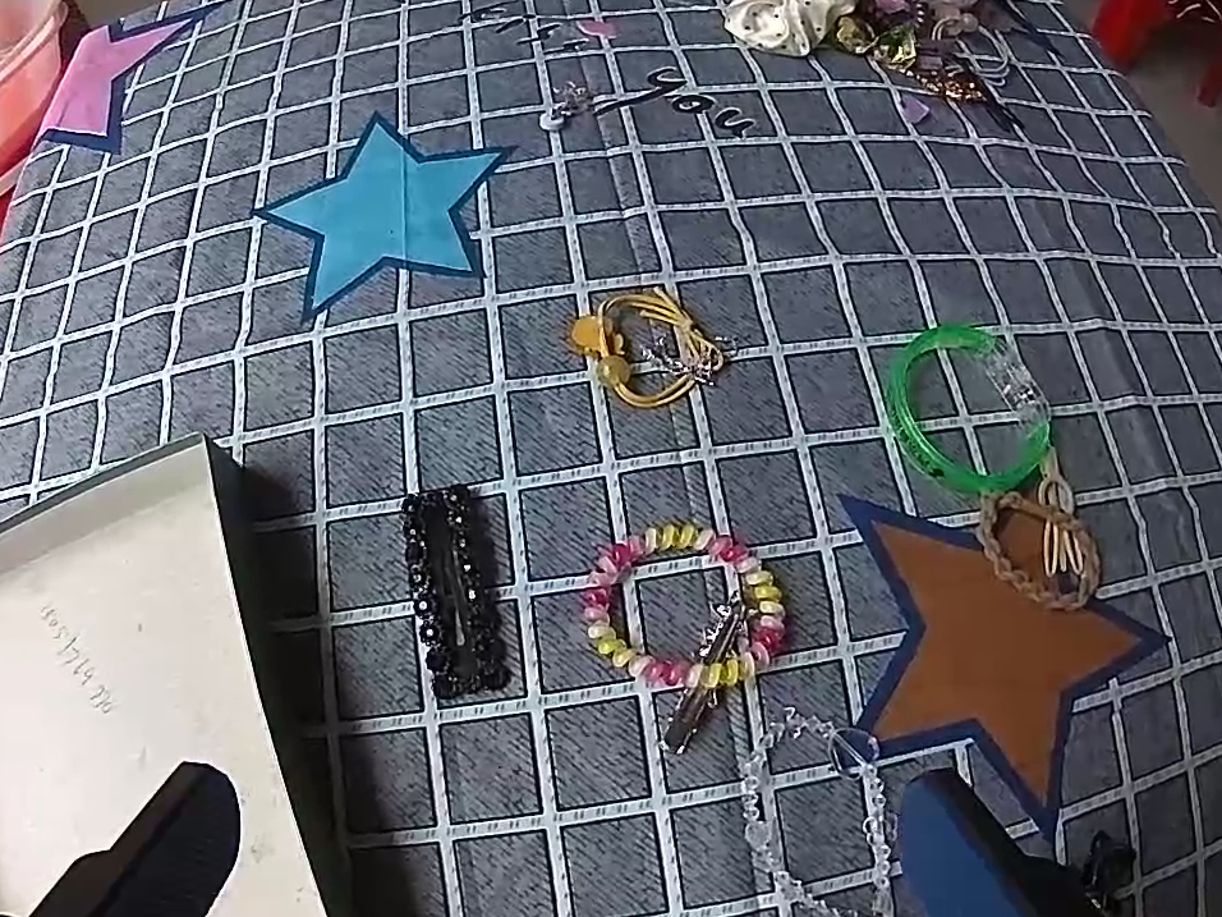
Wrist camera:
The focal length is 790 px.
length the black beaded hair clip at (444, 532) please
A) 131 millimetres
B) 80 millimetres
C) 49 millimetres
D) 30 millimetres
B
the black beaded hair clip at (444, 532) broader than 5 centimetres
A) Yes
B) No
B
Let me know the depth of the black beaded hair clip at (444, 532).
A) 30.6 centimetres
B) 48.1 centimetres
A
